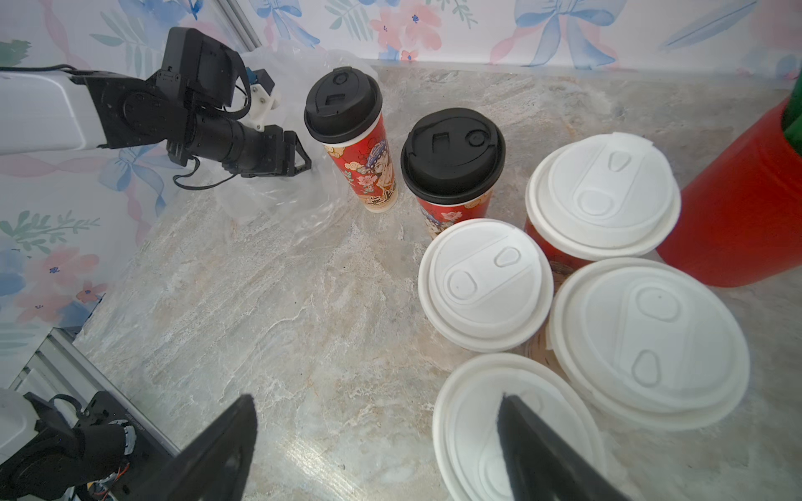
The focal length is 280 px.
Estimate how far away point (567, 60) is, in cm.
46.9
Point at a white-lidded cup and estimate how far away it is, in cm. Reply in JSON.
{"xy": [647, 340], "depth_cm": 15.1}
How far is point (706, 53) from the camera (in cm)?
39.1
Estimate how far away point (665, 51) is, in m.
0.408
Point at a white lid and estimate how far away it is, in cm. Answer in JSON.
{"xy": [486, 282], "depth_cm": 18.6}
